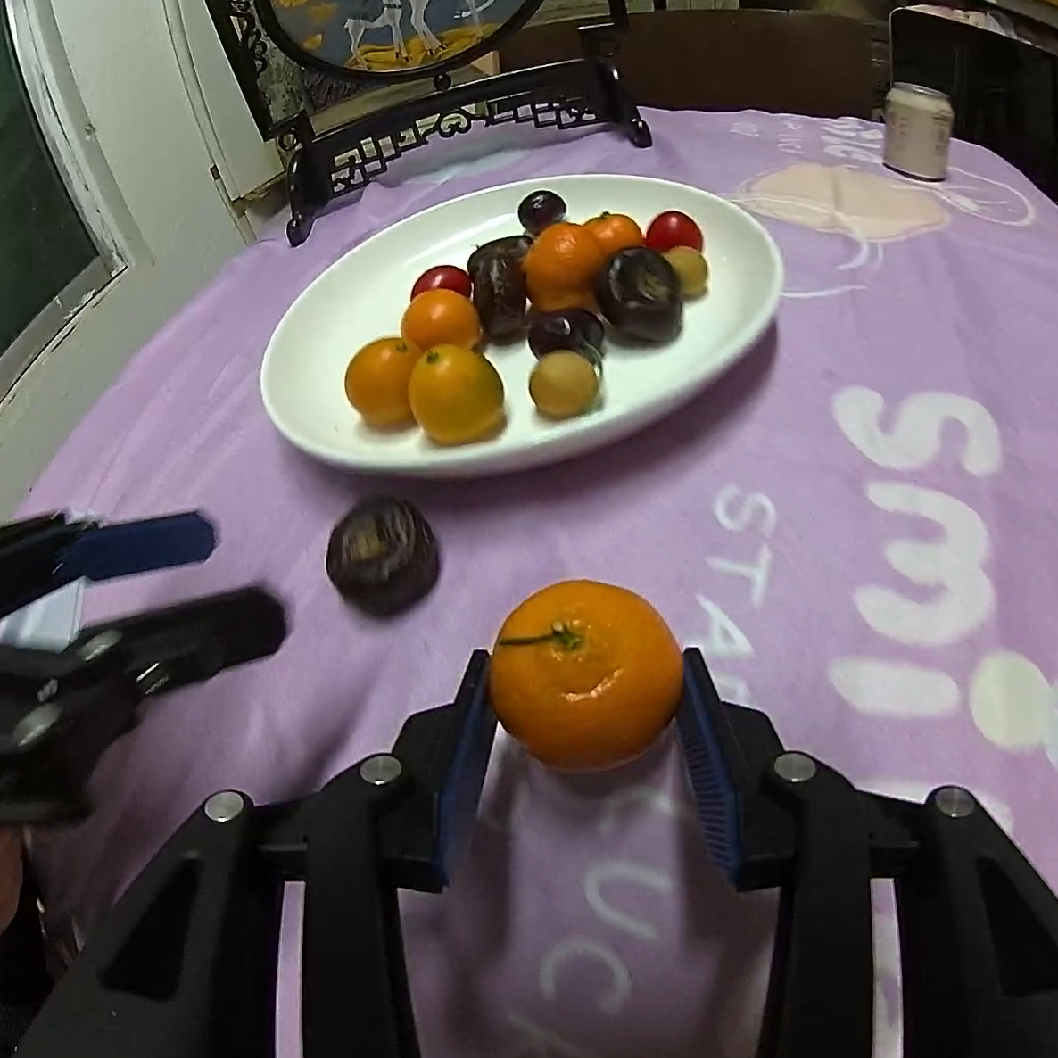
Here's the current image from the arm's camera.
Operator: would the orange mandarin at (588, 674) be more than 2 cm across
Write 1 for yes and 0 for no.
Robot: 1
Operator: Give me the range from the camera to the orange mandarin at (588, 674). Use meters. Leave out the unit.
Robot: 0.097
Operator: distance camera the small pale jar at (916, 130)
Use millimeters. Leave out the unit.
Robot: 321
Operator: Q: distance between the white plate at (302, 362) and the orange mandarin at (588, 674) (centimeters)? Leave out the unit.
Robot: 23.7
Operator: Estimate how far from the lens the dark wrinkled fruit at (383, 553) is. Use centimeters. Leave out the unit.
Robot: 16.7
